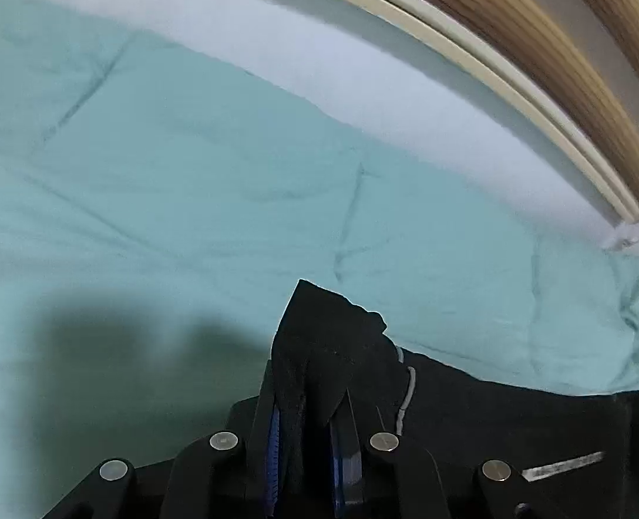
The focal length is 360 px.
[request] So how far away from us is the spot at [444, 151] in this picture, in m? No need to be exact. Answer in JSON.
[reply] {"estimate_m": 0.60}
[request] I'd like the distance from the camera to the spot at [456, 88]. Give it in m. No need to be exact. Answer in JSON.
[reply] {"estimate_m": 0.51}
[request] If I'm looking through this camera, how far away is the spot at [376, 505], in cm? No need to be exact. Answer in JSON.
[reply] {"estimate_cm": 6}
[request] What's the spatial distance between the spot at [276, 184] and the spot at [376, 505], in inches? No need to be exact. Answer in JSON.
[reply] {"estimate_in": 14}
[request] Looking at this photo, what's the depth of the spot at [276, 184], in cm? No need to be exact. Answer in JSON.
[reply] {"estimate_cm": 40}
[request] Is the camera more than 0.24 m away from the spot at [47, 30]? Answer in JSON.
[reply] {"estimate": true}
